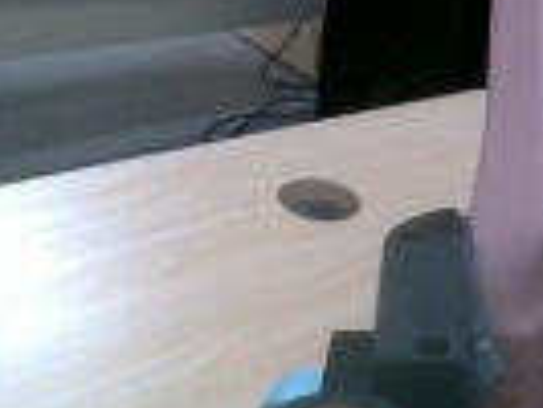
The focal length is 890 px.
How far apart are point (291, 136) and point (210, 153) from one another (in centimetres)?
6.4

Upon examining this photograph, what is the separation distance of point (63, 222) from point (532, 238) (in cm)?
40.2

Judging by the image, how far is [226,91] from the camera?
2164 mm

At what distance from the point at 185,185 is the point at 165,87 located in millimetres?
1637

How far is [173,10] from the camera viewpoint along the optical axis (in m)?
1.74

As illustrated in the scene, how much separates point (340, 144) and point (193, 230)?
14.9cm

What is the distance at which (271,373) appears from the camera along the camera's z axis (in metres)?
0.40

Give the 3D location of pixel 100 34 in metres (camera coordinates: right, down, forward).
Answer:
(-0.298, -0.304, 1.674)

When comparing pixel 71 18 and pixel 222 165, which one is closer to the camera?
pixel 222 165

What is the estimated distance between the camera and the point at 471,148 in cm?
61.4

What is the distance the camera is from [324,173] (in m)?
0.56

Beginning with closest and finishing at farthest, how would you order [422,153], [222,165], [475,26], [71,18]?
[222,165], [422,153], [475,26], [71,18]

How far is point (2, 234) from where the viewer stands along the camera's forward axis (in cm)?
46.1

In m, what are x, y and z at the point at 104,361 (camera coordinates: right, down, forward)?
(-0.069, 0.067, 0.390)

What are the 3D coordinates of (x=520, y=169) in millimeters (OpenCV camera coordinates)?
(28, -4, 97)

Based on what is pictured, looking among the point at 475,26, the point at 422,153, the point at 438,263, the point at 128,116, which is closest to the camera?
the point at 438,263

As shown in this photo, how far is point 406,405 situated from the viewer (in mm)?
76

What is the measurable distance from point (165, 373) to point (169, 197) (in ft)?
0.47

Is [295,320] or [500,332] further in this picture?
[295,320]

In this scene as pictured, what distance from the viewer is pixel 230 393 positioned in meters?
0.38

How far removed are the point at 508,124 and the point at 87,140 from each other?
1817 mm

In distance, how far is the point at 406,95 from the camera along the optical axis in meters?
1.56
